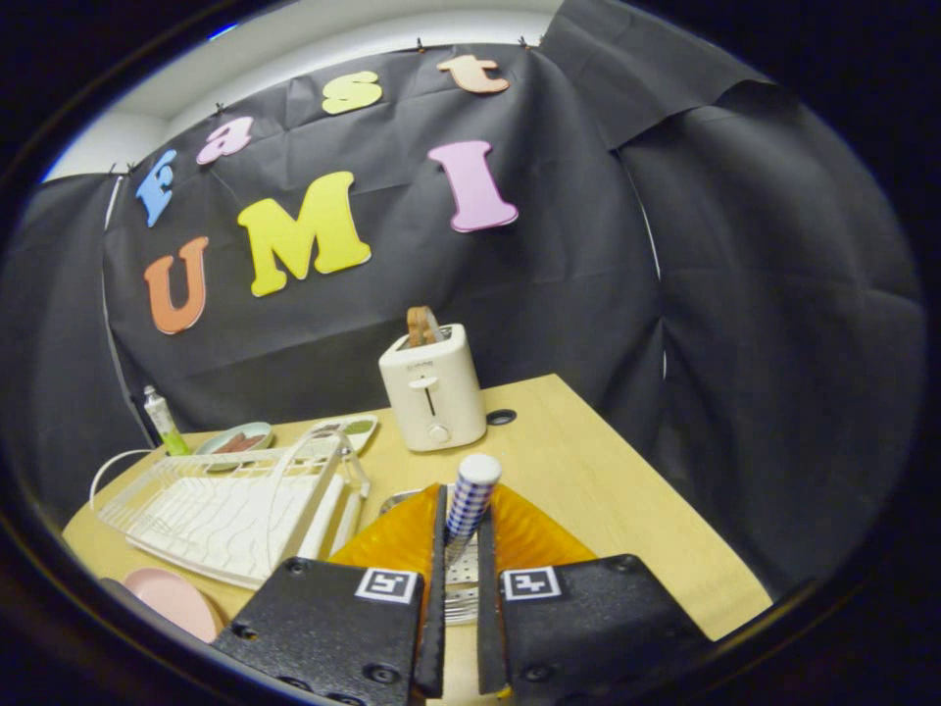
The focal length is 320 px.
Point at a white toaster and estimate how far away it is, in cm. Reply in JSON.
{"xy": [426, 371], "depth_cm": 38.0}
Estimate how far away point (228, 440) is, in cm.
56.5
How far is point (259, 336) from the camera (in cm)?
68.7
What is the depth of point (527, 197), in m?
0.651
